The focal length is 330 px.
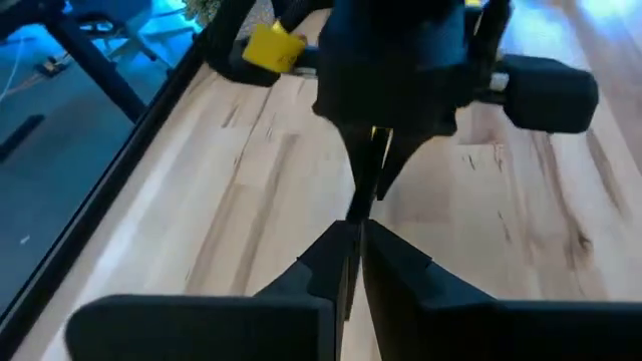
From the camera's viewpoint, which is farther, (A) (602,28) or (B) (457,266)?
(A) (602,28)

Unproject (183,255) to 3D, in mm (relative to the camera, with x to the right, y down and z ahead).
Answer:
(-140, 70, 320)

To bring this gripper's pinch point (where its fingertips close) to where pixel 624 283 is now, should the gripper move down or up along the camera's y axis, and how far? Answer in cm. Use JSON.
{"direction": "down", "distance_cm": 4.8}

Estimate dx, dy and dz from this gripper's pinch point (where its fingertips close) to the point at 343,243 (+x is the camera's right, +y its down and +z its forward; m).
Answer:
(-0.005, -0.003, -0.020)

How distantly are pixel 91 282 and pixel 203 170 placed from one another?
0.524 feet

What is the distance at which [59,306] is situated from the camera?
31.3cm

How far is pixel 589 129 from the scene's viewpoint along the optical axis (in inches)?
11.94

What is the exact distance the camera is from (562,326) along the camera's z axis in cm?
3.4

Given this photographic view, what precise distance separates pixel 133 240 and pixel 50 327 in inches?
3.97

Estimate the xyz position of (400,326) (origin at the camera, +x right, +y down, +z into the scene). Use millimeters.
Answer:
(17, 31, 72)

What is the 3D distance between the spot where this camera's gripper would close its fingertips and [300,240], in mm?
196

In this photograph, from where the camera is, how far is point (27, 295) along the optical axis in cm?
32.0

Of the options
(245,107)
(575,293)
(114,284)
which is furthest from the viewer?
(245,107)

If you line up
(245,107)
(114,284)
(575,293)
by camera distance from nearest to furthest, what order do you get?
(575,293)
(114,284)
(245,107)

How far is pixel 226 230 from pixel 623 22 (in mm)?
499

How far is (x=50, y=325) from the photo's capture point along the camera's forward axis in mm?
302

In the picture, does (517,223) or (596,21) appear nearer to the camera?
(517,223)

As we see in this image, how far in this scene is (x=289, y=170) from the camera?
14.15 inches

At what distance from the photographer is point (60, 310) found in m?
0.311

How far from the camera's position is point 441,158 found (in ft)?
1.059

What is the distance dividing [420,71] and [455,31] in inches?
1.16

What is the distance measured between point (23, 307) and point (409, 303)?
0.409 m

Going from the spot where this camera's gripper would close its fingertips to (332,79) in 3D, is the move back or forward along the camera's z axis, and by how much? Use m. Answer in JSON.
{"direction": "forward", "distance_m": 0.033}

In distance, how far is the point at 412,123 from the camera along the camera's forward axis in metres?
0.142

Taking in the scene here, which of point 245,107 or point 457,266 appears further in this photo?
point 245,107

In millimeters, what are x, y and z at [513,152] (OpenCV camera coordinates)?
(180, -30, 308)
